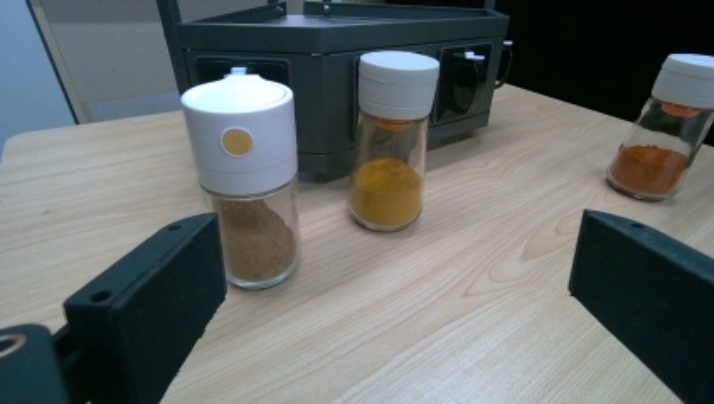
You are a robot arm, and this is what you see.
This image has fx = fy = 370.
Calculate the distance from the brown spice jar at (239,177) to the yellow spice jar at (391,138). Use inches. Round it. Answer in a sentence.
distance from the brown spice jar at (239,177) to the yellow spice jar at (391,138) is roughly 5 inches

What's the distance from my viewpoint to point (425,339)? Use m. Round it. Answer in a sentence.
The camera is separated from point (425,339) by 0.26 metres.

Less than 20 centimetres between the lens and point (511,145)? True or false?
False.

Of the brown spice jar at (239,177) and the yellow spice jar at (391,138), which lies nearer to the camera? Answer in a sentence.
Comparing how far the brown spice jar at (239,177) and the yellow spice jar at (391,138) are from the camera, the nearer is the brown spice jar.

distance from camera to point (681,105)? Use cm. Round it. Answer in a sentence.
The range from the camera to point (681,105) is 37 centimetres.

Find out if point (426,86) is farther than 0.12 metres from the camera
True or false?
True.

